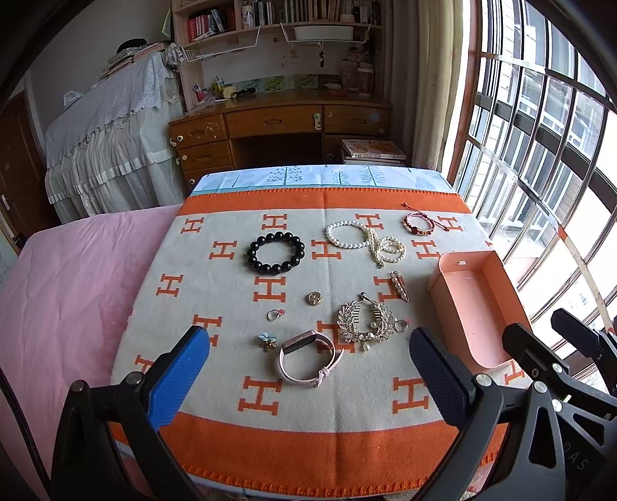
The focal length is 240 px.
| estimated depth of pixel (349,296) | 32.0 cm. |
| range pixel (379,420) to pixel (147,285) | 40.6 cm. |
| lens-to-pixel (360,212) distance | 44.2 cm. |
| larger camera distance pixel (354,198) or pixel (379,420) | Pixel (354,198). |
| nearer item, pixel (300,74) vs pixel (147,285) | Pixel (147,285). |
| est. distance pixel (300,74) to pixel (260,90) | 29.8 cm. |
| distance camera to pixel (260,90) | 130.2 cm. |
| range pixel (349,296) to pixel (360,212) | 19.3 cm. |
